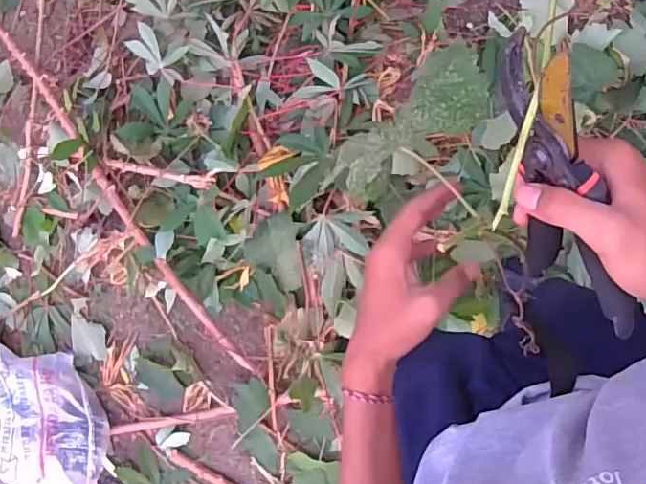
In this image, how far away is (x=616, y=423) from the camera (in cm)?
29.5

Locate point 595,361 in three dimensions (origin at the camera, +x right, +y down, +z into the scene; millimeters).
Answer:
(213, 98, 424)

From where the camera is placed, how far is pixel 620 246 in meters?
0.268

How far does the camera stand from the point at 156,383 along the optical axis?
5.067 feet

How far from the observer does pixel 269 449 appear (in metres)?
1.462

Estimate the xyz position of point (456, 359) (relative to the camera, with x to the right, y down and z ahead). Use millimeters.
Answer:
(143, 130, 627)

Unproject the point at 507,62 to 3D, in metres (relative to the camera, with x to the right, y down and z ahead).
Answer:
(0.424, -0.425, 1.291)

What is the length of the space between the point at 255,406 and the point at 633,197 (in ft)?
4.078

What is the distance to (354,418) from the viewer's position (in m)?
0.429

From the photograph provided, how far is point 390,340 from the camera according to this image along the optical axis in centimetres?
42.9

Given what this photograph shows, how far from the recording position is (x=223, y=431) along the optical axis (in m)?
1.520

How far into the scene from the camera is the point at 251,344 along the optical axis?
4.911 feet

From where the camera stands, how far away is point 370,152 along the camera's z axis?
1.447ft

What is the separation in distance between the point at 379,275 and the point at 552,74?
0.718 ft
